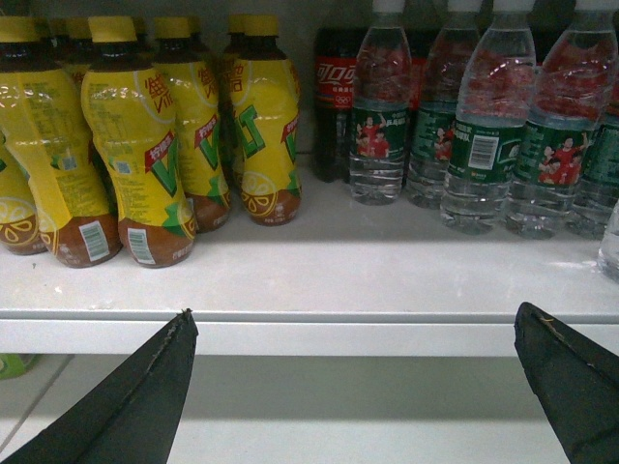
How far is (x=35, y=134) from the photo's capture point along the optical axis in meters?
0.29

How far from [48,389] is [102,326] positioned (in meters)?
0.33

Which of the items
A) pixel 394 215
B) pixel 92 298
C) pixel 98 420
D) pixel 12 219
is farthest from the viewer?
pixel 394 215

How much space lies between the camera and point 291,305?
320 millimetres

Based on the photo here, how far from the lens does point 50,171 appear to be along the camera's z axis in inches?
12.26

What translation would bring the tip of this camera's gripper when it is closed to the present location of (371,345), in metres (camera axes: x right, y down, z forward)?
(0.035, 0.061, 0.213)

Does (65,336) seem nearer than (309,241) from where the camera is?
Yes

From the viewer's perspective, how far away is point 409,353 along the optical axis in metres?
0.32

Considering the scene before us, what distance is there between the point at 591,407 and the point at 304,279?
28.2cm

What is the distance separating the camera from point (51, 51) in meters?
0.31

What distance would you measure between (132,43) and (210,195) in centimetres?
15.4

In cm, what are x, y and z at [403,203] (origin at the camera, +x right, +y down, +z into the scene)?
(10.7, -4.8, 48.4)

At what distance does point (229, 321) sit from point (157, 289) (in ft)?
0.24

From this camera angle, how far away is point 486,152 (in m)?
0.37

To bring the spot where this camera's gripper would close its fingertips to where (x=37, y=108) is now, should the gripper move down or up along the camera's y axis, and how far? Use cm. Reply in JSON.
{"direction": "up", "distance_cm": 12.2}

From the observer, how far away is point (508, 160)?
14.74 inches

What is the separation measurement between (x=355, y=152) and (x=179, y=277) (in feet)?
0.80

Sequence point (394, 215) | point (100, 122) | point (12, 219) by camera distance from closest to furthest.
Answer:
point (100, 122)
point (12, 219)
point (394, 215)

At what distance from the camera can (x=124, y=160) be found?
0.994ft

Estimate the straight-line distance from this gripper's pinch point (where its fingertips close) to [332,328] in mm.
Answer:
213

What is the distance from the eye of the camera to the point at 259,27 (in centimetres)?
34.4

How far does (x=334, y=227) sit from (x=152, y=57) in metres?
0.24

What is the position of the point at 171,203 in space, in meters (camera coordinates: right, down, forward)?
(-0.128, -0.034, 0.340)

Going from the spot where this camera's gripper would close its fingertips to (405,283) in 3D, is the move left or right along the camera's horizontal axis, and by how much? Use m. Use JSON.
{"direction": "right", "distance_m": 0.070}

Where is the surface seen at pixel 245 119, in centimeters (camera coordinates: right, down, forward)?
(-6.9, -11.7, 36.9)

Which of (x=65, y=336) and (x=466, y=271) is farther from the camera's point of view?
(x=466, y=271)
